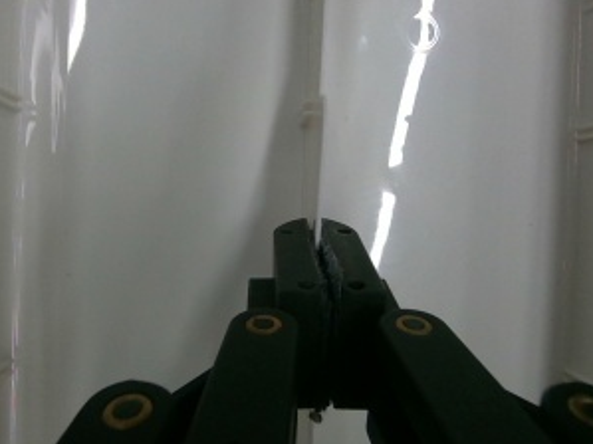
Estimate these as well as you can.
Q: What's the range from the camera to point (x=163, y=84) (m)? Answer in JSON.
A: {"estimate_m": 0.137}
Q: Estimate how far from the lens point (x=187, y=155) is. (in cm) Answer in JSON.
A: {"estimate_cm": 13.9}
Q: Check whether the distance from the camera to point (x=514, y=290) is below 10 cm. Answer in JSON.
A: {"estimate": false}
